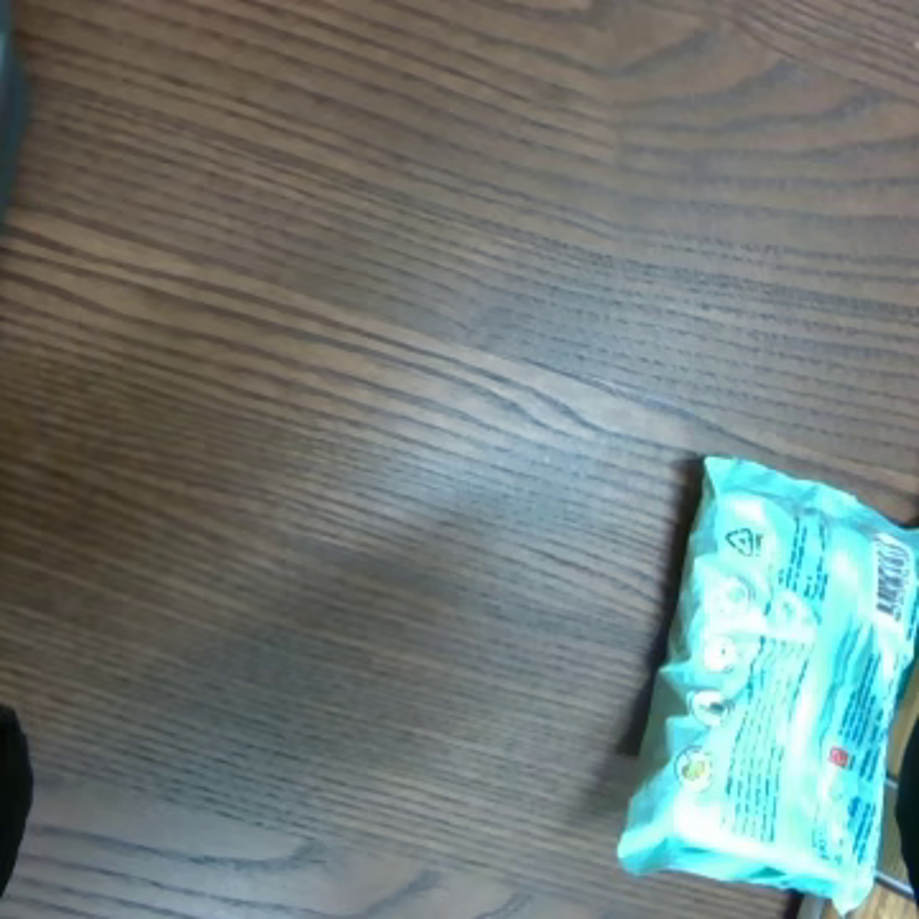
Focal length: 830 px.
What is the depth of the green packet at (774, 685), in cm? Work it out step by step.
Actual span: about 6.8 cm
Endpoints: (668, 662), (892, 712)
Apparent span = sqrt((892 - 668)^2 + (712 - 662)^2) = 230 px
Depth = focal length * actual span / apparent span = 830 * 6.8 / 230 = 24.5 cm
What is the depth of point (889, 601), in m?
0.249
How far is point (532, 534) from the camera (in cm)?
26.7
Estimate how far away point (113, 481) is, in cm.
25.5
